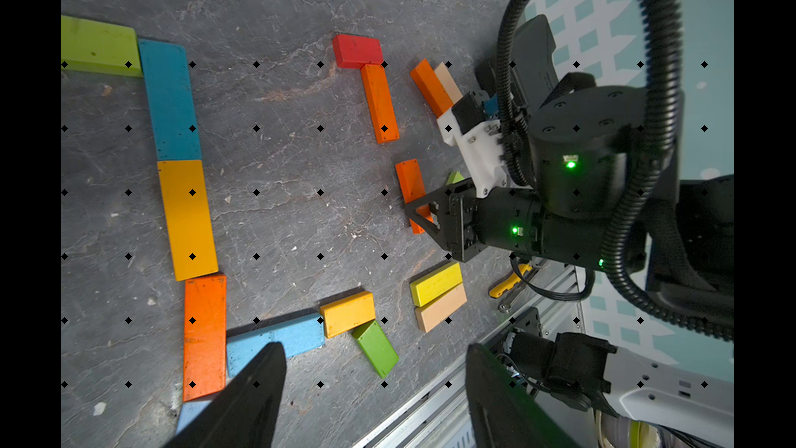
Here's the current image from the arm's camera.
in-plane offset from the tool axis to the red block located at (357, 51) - Left: 18 millimetres and up: 114 millimetres
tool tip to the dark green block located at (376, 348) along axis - 132 millimetres
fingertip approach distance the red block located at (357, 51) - 292 millimetres
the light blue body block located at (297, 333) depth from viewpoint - 246 millimetres
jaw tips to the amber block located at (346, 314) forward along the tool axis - 137 millimetres
